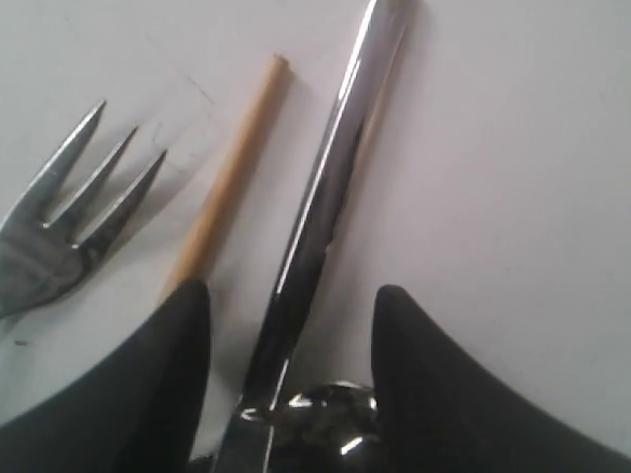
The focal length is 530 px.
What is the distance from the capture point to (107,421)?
78mm

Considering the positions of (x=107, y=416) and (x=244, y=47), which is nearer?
(x=107, y=416)

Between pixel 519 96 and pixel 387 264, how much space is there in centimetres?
6.1

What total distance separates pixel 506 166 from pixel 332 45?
0.194ft

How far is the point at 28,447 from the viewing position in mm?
68

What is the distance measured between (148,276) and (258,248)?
0.097 feet

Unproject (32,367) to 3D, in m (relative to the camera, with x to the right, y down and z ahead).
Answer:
(-0.072, 0.034, 0.137)

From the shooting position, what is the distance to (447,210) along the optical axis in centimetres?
14.9

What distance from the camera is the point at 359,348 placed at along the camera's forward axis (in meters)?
0.146

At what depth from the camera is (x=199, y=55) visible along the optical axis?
0.457ft

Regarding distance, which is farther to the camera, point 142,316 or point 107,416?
point 142,316

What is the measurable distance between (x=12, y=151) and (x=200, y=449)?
3.55 inches

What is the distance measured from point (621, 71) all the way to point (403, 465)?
4.95 inches

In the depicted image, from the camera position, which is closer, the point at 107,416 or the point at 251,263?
the point at 107,416

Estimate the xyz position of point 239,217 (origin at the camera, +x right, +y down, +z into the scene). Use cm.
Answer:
(-2.0, -0.5, 13.9)

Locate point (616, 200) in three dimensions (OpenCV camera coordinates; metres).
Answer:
(0.086, -0.010, 0.155)

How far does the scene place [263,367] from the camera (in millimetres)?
128

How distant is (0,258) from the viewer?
0.129m

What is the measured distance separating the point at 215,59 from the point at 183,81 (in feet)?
0.033

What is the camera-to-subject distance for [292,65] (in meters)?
0.142

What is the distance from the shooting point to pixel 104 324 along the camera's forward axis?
0.456 feet
